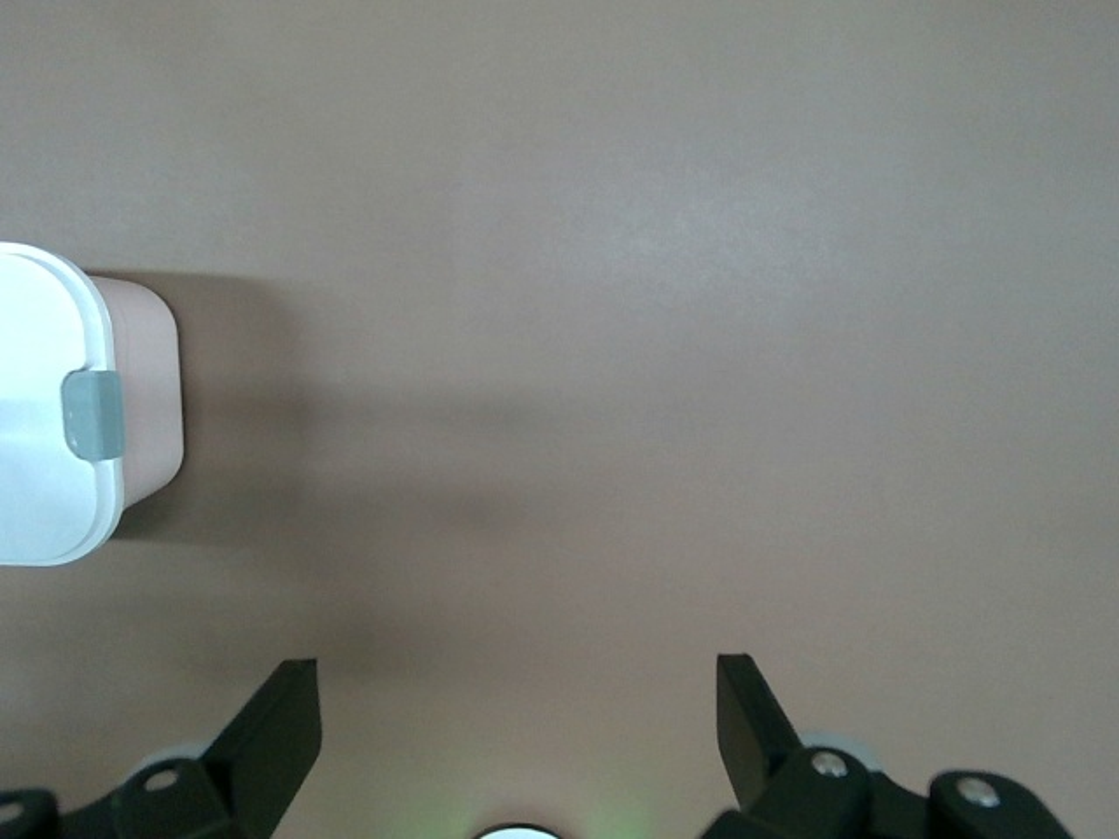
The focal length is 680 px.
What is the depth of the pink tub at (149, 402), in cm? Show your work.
Physical size ≈ 20.3 cm
Edges: (91, 278), (91, 551)
Apparent size = 551 - 278 = 273 px
Distance from the camera = focal length × physical size / apparent size = 680 × 20.3 / 273 = 50.6 cm
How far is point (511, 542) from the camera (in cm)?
65.4
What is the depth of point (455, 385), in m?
0.630
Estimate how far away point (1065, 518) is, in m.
0.634
